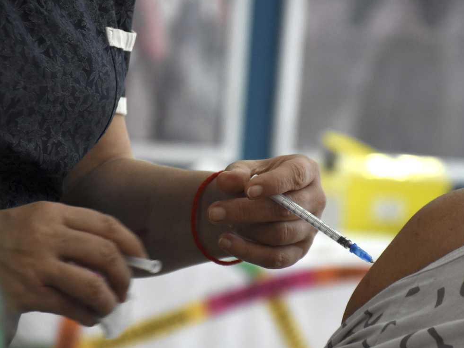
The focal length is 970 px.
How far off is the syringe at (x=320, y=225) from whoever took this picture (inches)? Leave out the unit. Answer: 27.3
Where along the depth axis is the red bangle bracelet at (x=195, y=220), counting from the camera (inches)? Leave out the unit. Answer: 28.9
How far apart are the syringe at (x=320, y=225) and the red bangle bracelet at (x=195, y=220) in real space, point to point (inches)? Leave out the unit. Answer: 3.9
